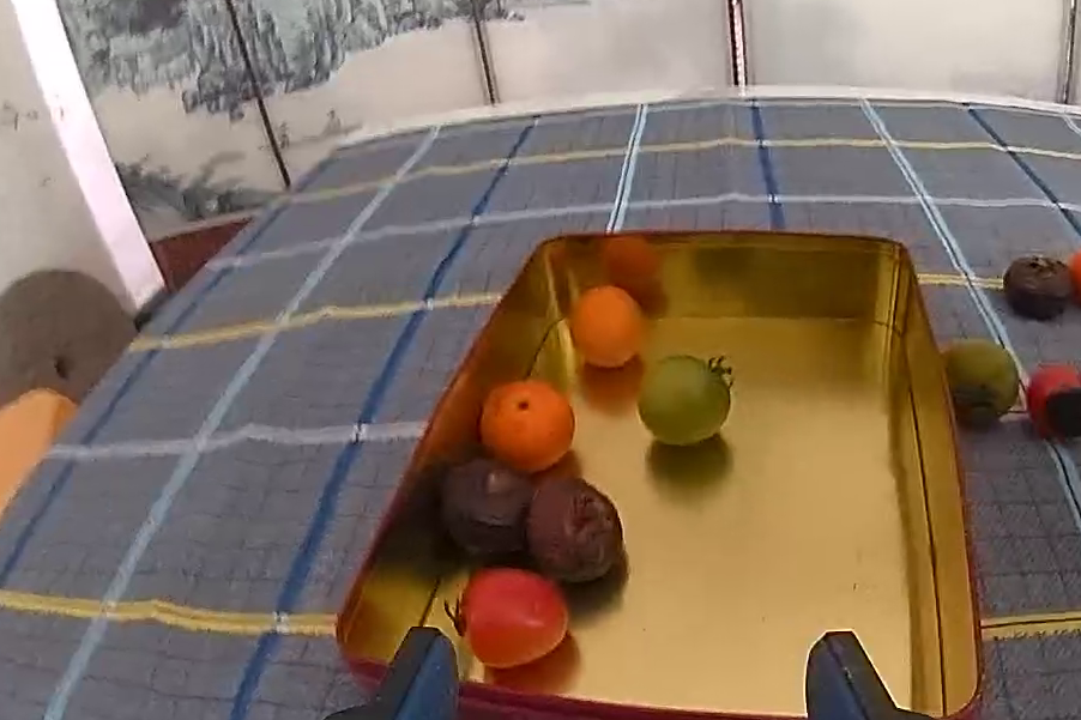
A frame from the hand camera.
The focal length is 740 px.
<question>If this photo were turned upside down, which would then appear higher in it: the green fruit seen at (687, 393) or the dark fruit seen at (574, 534)?</question>
<answer>the dark fruit</answer>
<question>If sunlight bounced off a mirror at the green fruit seen at (687, 393) and landed on the red tomato seen at (507, 615), which way in the frame would the reflected light travel, left or right?</question>
<answer>left</answer>
<question>If the green fruit seen at (687, 393) were nudged slightly to the right in the image, would the gap between it and the red tomato seen at (507, 615) in the photo shrink?</question>
<answer>no</answer>
